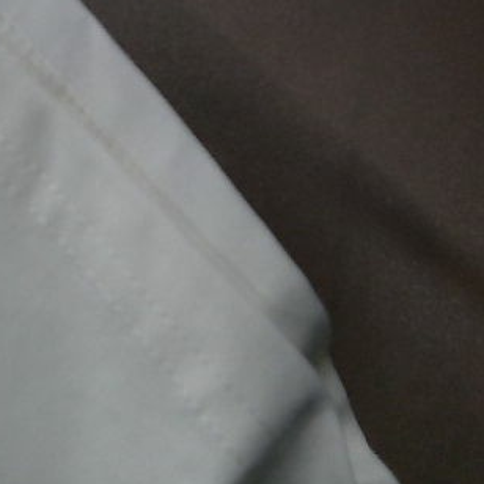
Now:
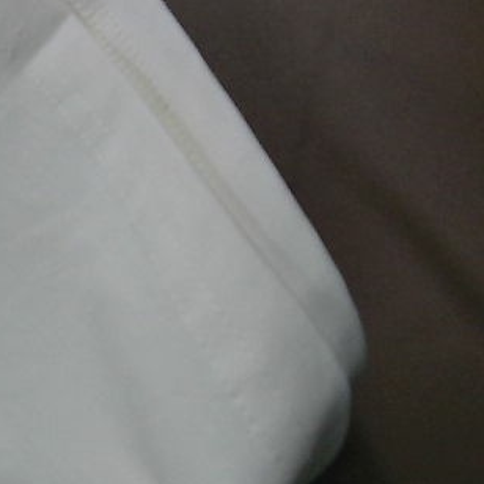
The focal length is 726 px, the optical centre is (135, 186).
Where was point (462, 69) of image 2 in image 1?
out of view
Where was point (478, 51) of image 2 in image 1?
out of view
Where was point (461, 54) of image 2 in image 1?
out of view
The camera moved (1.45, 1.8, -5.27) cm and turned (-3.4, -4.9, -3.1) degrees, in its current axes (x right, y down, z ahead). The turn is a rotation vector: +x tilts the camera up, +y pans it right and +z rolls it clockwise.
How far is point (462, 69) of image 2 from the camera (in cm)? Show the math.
Match in image 1: out of view, so can't triangulate
Depth by eye ≈ 18.9 cm
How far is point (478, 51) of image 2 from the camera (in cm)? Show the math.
Match in image 1: out of view, so can't triangulate
Depth by eye ≈ 18.9 cm
